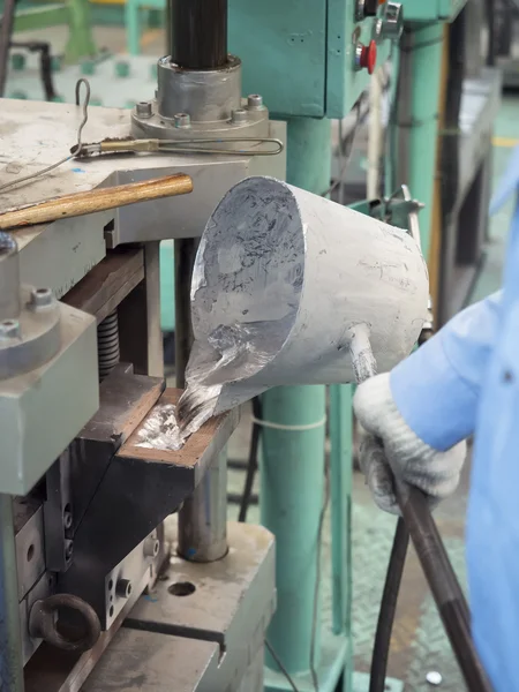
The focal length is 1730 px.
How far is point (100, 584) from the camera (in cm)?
198.7
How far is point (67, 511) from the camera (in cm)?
194.5
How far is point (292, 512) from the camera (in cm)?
273.8
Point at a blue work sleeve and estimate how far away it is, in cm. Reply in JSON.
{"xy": [448, 376], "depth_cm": 177.3}
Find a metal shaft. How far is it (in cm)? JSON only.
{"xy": [213, 482], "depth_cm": 233.9}
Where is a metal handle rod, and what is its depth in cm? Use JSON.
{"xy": [442, 585], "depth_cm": 166.0}
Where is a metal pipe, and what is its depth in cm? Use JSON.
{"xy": [296, 454], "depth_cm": 268.6}
